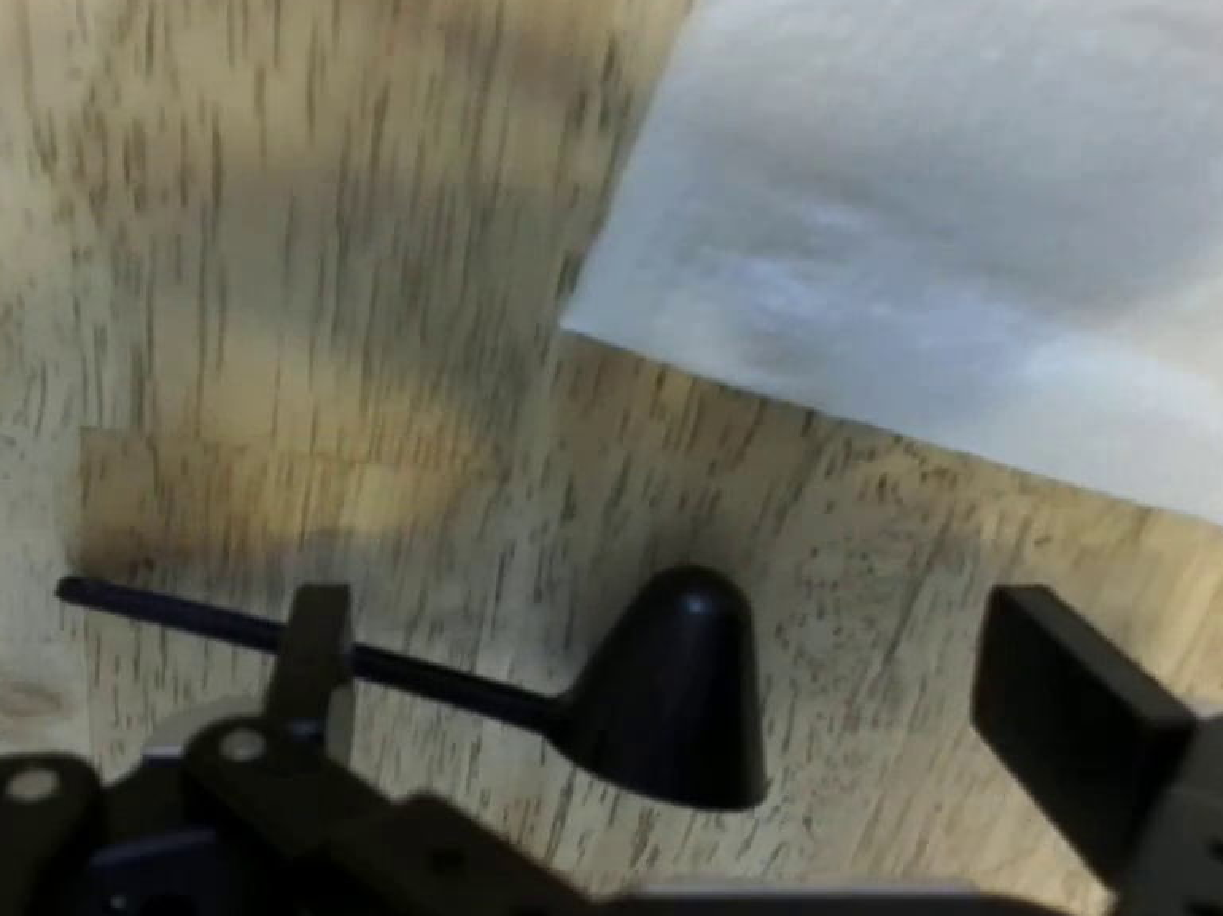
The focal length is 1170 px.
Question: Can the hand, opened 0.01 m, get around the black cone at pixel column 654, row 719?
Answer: no

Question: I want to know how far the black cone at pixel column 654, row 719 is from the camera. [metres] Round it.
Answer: 0.18 m

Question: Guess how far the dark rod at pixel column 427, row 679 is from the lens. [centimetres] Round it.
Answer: 19 cm

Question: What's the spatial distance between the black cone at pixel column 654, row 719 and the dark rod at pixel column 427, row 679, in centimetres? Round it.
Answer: 4 cm

